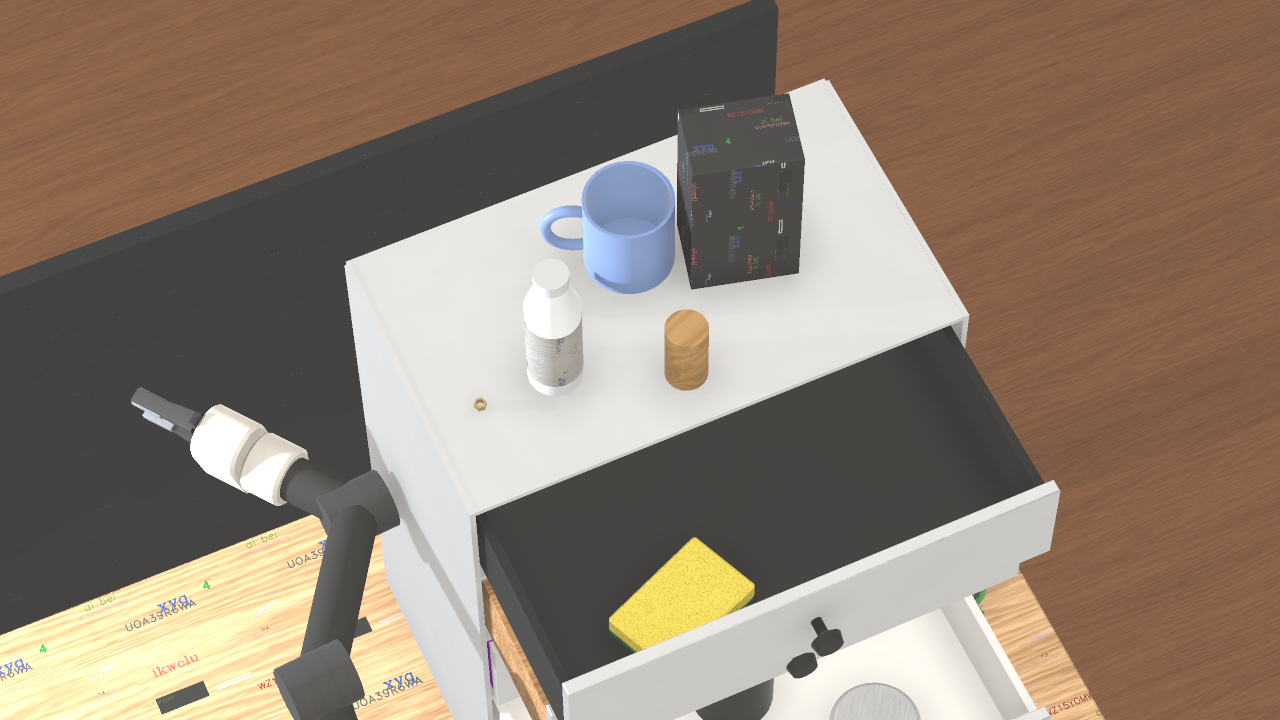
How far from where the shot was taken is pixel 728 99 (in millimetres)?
3984

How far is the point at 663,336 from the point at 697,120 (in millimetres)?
204

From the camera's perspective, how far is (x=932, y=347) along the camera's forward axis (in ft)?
10.893

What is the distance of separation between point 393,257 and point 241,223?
0.540 meters

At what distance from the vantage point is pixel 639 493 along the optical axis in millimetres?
3285

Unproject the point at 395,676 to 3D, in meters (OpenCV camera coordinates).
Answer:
(-0.238, 0.308, 3.709)

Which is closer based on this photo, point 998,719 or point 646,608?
point 646,608

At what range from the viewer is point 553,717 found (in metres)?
3.189

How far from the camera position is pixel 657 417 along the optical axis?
125.85 inches

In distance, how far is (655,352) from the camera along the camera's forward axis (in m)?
3.230

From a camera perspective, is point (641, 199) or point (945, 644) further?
point (945, 644)

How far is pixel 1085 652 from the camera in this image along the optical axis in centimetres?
476.2

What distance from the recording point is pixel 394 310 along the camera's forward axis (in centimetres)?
325.4

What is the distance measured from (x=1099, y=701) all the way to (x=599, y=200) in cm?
168.6

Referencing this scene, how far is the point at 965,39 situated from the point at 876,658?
1.840m

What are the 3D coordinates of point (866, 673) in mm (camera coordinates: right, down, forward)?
(212, 294, 3572)
